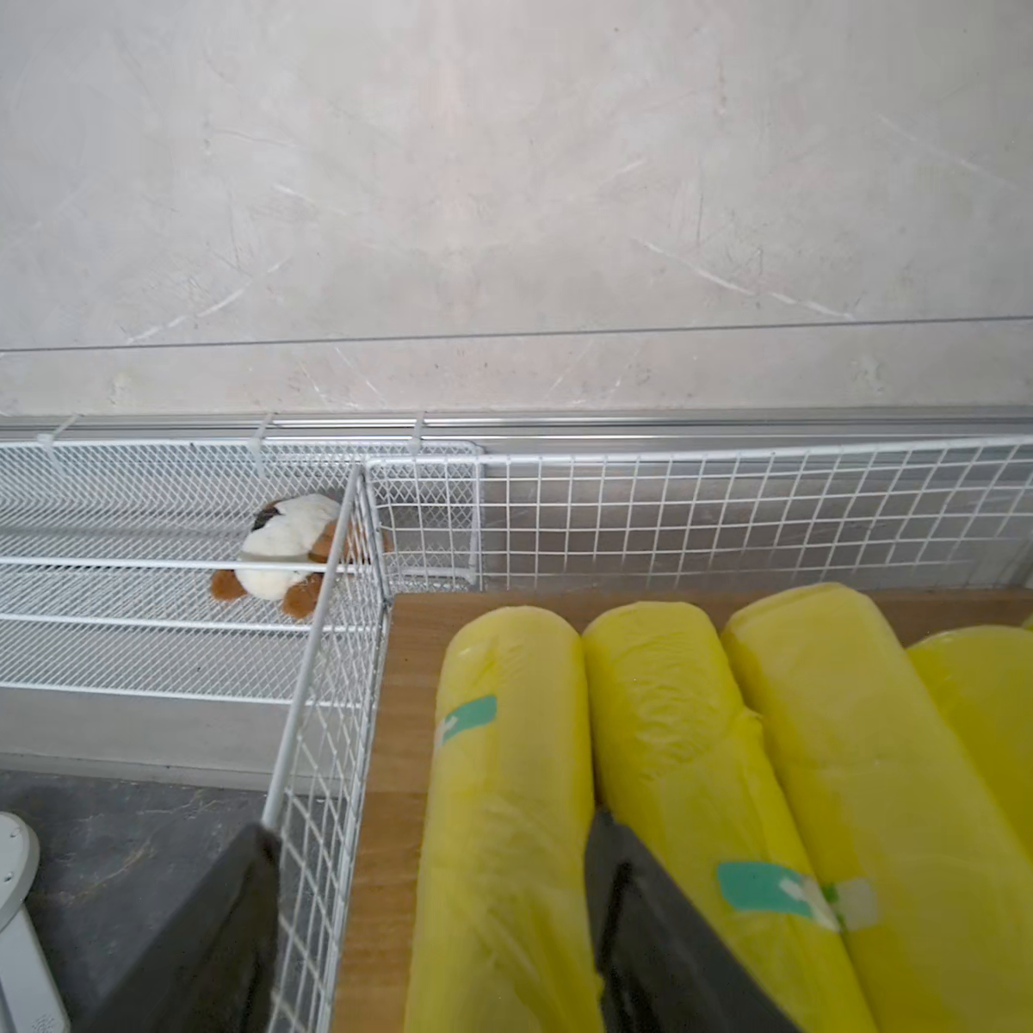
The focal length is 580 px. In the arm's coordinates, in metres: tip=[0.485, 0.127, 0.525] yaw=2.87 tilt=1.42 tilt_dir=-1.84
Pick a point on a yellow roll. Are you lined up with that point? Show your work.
Yellow roll: at (968, 955)
Where the gripper would land if lowered straight down: (455, 971)
Error right in the image ≈ 0.107 m
Error up in the image ≈ 0.002 m
Image right, in the arm's axes = (cos(yaw), sin(yaw)) = (cos(2.87), sin(2.87)) = (-0.963, 0.268)
Image up, in the arm's axes = (-sin(yaw), cos(yaw)) = (-0.268, -0.963)
Move = error right × image right + error up × image up = 0.107 × (-0.963, 0.268) + 0.002 × (-0.268, -0.963) = (-0.104, 0.027) m
Goal = tip + move = (0.485, 0.127) + (-0.104, 0.027) = (0.381, 0.154) m
Length of the move = √((-0.104)² + 0.027²) = 0.107 m
Lined up (within 0.02 m)? 0.107 ≥ 0.02, so no
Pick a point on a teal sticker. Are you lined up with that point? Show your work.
Teal sticker: at (475, 712)
Where the gripper would land if lowered straight down: (455, 971)
Error right in the image ≈ 0.007 m
Error up in the image ≈ 0.062 m
Image right, in the arm's axes = (cos(yaw), sin(yaw)) = (cos(2.87), sin(2.87)) = (-0.963, 0.268)
Image up, in the arm's axes = (-sin(yaw), cos(yaw)) = (-0.268, -0.963)
Move = error right × image right + error up × image up = 0.007 × (-0.963, 0.268) + 0.062 × (-0.268, -0.963) = (-0.023, -0.058) m
Goal = tip + move = (0.485, 0.127) + (-0.023, -0.058) = (0.462, 0.069) m
Length of the move = √((-0.023)² + (-0.058)²) = 0.062 m
Lined up (within 0.02 m)? 0.062 ≥ 0.02, so no
